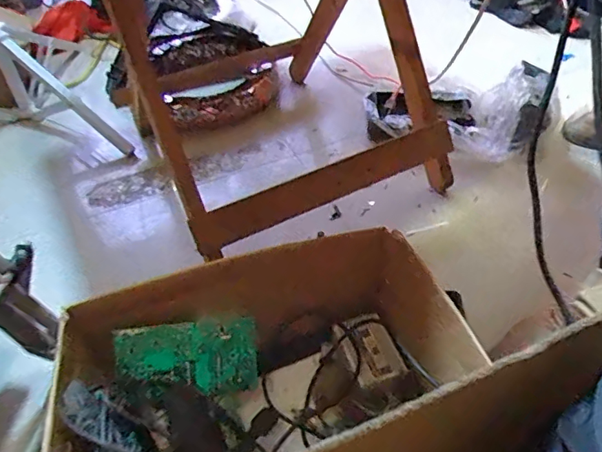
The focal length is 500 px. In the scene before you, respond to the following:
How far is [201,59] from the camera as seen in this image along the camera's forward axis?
47.07 inches

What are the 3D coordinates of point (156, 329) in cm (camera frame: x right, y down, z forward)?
(-16.1, 11.6, 55.6)

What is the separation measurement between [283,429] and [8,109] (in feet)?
3.161

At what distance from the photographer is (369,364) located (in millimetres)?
595

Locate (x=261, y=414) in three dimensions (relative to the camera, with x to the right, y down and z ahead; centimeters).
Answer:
(-4.6, 21.7, 57.5)

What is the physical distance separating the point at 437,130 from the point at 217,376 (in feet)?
1.798

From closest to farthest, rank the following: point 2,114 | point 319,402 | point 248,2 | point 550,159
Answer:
1. point 319,402
2. point 550,159
3. point 2,114
4. point 248,2

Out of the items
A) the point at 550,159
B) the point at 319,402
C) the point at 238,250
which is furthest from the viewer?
the point at 550,159

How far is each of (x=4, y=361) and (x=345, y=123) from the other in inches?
37.14

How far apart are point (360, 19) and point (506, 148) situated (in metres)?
0.556

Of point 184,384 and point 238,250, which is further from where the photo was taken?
point 238,250

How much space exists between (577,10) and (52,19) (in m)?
1.345

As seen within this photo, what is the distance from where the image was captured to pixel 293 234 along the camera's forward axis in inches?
30.95

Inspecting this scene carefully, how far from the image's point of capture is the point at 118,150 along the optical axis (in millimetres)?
1128

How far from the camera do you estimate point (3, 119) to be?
1.086m

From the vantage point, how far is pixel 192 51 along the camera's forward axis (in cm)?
121.9

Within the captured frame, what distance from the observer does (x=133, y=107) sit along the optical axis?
1.024 m

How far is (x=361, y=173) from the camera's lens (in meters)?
0.811

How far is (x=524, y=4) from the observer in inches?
54.49

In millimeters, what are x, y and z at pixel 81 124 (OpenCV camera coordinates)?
(-457, -210, 1034)

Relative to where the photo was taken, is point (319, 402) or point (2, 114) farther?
point (2, 114)

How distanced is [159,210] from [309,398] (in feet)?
1.733

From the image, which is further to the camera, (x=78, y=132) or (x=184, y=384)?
(x=78, y=132)
